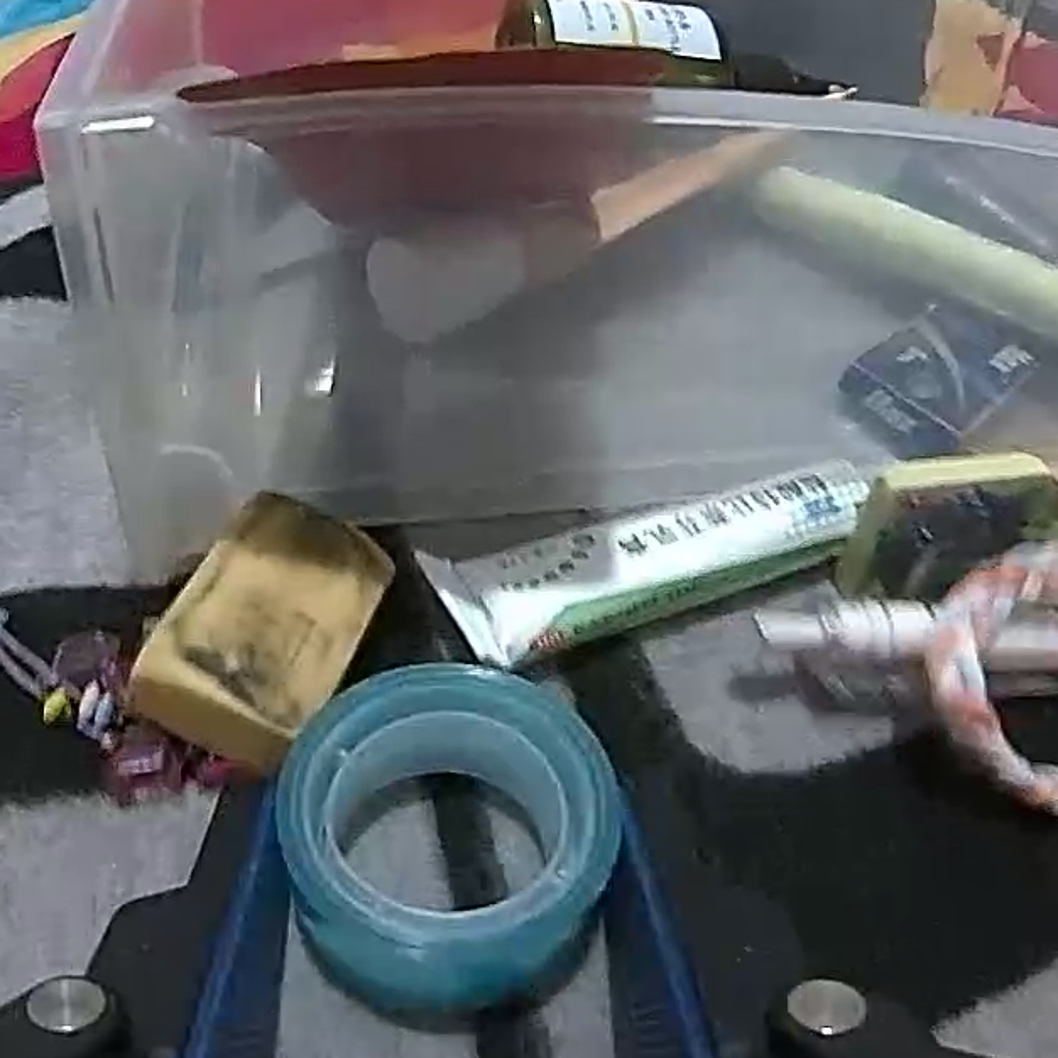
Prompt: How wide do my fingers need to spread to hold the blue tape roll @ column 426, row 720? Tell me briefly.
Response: To fit around the blue tape roll @ column 426, row 720, the fingers should spread 3.7 cm.

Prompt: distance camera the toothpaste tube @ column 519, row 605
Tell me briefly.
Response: The camera sees the toothpaste tube @ column 519, row 605 at a depth of 14.2 cm.

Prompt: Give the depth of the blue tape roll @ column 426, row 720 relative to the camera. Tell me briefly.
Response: The blue tape roll @ column 426, row 720 is at a depth of 12.2 cm.

